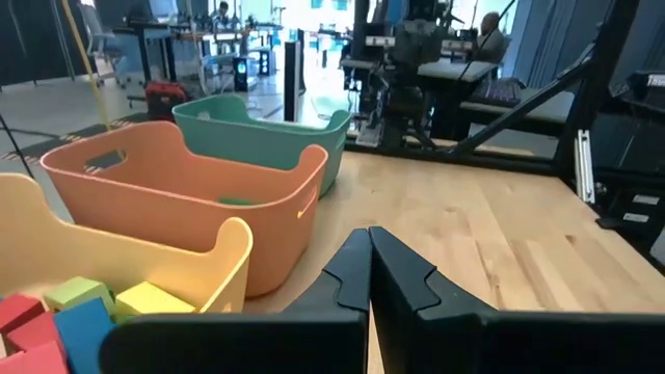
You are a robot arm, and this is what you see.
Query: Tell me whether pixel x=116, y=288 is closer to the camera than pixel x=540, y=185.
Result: Yes.
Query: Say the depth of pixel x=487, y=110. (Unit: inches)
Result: 47.1
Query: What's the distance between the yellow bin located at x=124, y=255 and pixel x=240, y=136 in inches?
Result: 9.4
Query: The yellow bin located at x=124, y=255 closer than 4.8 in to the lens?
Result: No.
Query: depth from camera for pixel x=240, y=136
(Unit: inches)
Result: 19.4
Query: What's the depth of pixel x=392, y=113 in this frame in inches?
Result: 28.7
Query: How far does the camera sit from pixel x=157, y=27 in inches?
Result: 149.6
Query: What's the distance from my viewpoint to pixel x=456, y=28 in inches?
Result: 21.7
